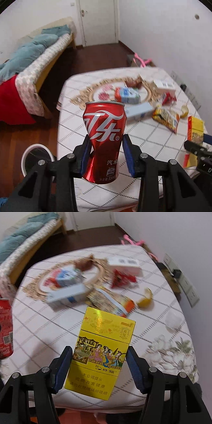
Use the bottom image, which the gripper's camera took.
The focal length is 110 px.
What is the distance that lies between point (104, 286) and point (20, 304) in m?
0.297

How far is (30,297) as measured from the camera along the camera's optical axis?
0.989 feet

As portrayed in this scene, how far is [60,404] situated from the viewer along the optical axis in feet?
0.539

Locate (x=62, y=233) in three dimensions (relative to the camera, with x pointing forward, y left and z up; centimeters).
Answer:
(174.7, 92.7, 190.5)

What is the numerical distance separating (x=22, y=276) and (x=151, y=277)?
4.383 ft

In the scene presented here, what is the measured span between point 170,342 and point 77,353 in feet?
0.657

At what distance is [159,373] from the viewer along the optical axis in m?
0.068

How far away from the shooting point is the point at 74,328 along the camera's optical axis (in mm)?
236

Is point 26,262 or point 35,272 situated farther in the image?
point 26,262

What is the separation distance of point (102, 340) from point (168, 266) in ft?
2.638

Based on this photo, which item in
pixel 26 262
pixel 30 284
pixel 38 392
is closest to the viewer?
pixel 38 392

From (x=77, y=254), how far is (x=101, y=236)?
151.6 centimetres

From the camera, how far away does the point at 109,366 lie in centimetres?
10.2

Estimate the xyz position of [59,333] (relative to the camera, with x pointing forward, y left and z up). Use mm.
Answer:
(233, 107, -36)

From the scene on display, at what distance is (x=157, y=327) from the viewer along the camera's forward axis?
22.4 centimetres

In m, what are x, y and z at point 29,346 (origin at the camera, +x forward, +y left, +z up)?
(0.221, 0.195, -0.072)

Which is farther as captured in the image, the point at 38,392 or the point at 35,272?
the point at 35,272

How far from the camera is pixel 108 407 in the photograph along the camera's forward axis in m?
0.165

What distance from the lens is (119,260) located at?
0.960ft

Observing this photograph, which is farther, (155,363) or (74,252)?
(74,252)

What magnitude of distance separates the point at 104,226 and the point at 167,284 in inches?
97.43

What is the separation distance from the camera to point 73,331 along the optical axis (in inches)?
9.21

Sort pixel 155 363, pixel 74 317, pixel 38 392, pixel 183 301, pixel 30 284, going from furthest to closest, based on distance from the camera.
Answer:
1. pixel 183 301
2. pixel 30 284
3. pixel 74 317
4. pixel 155 363
5. pixel 38 392
